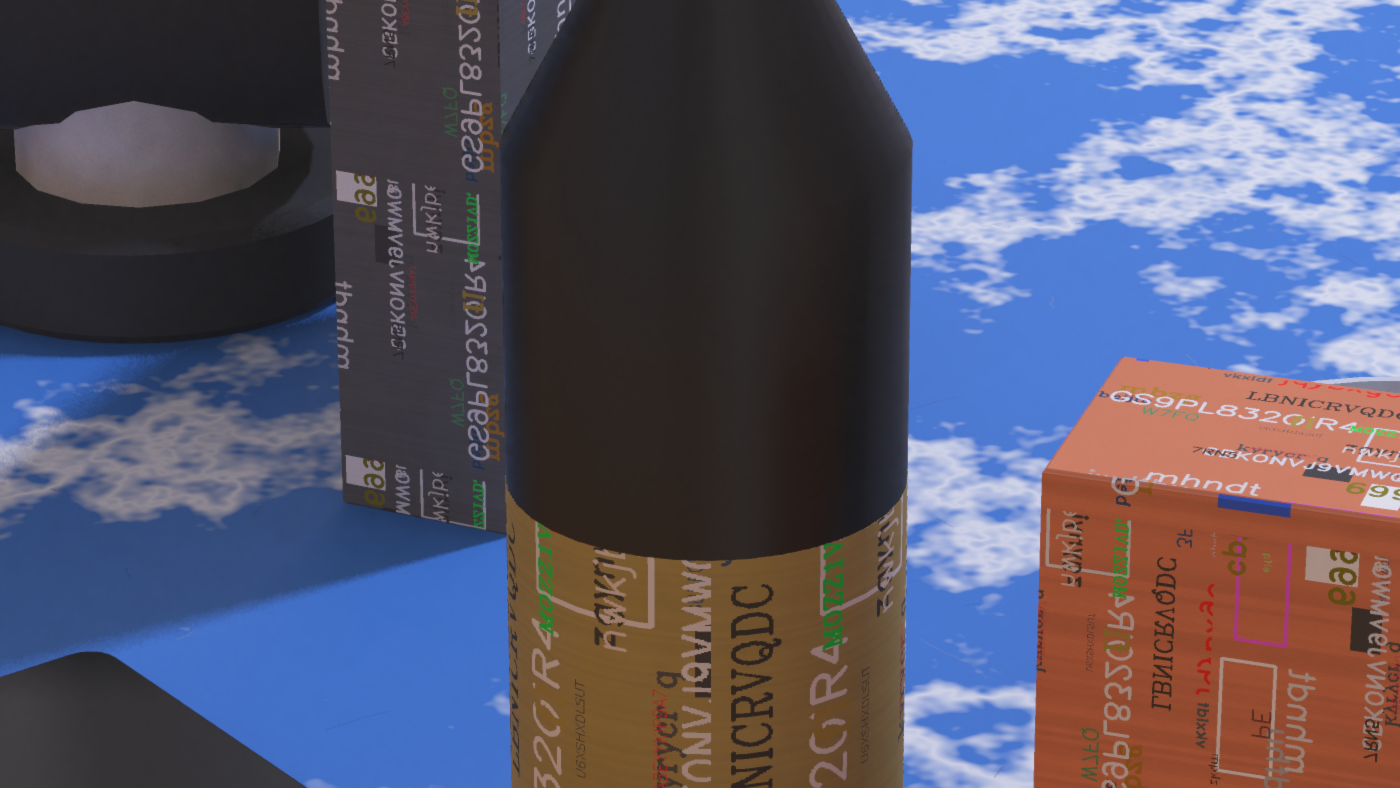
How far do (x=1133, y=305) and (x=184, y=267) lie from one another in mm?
297

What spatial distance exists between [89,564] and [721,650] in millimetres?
389

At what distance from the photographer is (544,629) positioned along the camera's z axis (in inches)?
43.33

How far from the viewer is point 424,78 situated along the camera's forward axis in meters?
1.40

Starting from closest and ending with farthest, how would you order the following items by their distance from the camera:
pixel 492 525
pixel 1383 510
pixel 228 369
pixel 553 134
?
pixel 1383 510 → pixel 553 134 → pixel 492 525 → pixel 228 369

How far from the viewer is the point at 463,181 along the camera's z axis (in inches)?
55.39

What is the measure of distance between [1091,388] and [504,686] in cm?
26.0

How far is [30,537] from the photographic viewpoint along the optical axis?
144.6 centimetres

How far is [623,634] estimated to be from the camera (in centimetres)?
108.6

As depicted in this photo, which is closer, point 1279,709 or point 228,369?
point 1279,709

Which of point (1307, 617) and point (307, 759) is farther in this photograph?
point (307, 759)

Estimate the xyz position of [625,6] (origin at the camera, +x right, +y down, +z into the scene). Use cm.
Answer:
(-1.5, -8.0, 105.2)

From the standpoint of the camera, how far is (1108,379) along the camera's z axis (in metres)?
1.02

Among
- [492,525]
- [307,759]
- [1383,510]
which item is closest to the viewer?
[1383,510]

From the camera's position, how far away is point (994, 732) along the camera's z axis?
133.6cm

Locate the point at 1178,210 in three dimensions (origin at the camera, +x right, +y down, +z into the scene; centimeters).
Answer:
(15.7, -6.0, 167.2)

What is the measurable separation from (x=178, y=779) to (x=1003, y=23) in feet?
2.09

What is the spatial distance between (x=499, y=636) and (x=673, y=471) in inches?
12.94

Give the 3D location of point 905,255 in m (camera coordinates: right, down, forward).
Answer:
(0.044, -0.029, 1.081)

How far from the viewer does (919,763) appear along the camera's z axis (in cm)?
132.0

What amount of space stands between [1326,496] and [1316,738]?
4.9cm

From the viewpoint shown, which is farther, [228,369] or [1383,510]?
[228,369]

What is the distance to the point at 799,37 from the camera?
1.05 metres
